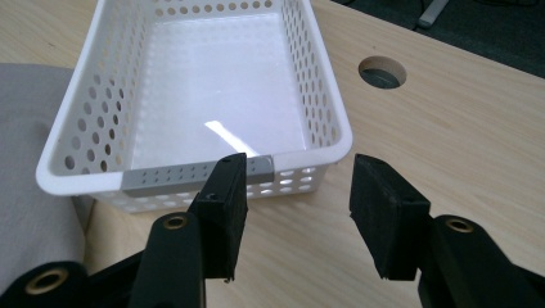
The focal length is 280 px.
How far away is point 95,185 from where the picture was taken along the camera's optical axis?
5.81 inches

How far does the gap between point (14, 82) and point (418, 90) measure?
1.216 ft

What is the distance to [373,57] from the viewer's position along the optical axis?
305mm

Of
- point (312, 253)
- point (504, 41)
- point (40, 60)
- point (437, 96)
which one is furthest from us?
point (504, 41)

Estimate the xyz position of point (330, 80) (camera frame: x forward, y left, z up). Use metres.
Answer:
(0.185, -0.039, 0.050)

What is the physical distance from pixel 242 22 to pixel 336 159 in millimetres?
249

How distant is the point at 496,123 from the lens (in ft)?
0.835

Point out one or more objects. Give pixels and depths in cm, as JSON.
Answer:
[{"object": "wooden table", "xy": [450, 140], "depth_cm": 24.6}, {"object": "white perforated basket", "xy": [321, 96], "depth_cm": 19.9}, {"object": "grey cloth", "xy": [32, 193], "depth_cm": 18.5}, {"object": "grey strip", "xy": [174, 176], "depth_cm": 15.2}]

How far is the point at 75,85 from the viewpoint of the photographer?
0.614 feet

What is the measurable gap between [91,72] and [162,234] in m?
0.195

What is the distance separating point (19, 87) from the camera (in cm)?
23.6

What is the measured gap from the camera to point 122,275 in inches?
2.39

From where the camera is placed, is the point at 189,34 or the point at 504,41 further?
the point at 504,41

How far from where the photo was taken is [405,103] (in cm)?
26.8

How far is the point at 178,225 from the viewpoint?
0.224 feet

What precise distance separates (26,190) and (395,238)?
0.227 m

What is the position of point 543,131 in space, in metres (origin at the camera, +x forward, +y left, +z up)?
(0.249, -0.244, 0.021)

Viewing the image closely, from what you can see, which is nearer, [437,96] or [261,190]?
[261,190]
